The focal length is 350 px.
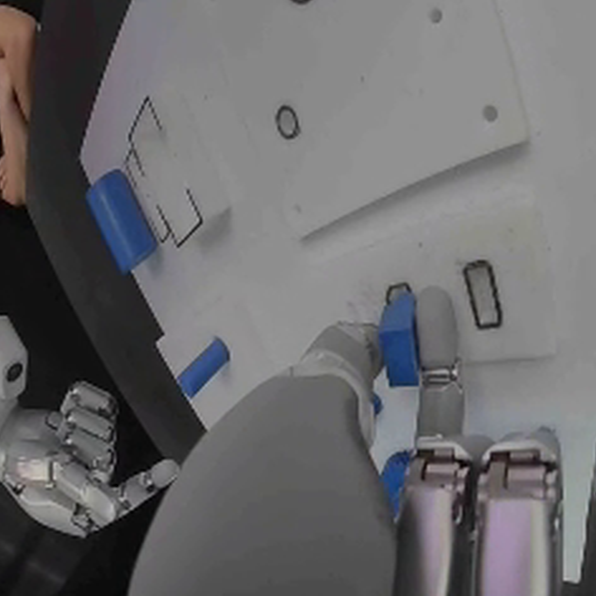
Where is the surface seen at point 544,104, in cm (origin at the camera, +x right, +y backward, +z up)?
(7.7, -9.2, 5.8)

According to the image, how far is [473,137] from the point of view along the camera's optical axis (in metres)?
0.105

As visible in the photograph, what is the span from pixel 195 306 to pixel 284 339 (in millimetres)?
97

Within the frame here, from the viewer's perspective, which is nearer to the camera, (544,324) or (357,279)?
(544,324)

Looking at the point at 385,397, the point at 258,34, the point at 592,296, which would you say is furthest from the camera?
the point at 385,397

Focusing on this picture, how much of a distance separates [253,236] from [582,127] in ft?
0.564

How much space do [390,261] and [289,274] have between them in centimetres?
7.0

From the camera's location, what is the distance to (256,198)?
0.651 ft

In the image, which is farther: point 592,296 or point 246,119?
point 246,119

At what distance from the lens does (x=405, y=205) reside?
5.57 inches

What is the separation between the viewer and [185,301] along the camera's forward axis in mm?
293

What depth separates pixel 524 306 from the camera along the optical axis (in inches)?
4.47

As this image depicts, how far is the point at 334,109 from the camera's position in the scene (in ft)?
0.447

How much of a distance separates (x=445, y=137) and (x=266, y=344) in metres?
0.164

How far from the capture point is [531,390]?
5.04 inches

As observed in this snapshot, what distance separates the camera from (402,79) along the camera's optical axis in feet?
0.374

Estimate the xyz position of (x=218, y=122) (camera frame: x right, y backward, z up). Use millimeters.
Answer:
(-47, -195, 81)

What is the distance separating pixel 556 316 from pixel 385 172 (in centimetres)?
8.3

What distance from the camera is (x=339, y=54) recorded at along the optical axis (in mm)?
126

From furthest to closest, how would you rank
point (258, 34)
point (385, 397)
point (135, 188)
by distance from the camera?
point (135, 188) > point (385, 397) > point (258, 34)

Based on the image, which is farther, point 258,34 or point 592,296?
point 258,34

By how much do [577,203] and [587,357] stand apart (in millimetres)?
52

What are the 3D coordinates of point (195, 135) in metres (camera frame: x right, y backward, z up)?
(-0.064, -0.207, 0.081)
